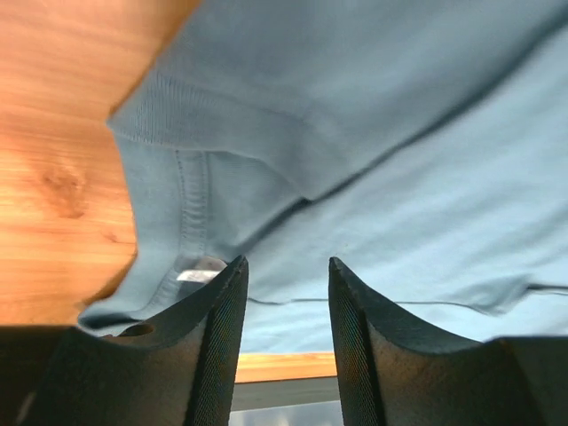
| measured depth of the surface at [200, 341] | 6.9 centimetres. |
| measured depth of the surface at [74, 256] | 15.9 centimetres. |
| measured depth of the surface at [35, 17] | 8.4 centimetres. |
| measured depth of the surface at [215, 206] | 14.4 centimetres. |
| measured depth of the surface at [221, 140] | 11.9 centimetres. |
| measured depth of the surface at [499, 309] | 26.7 centimetres. |
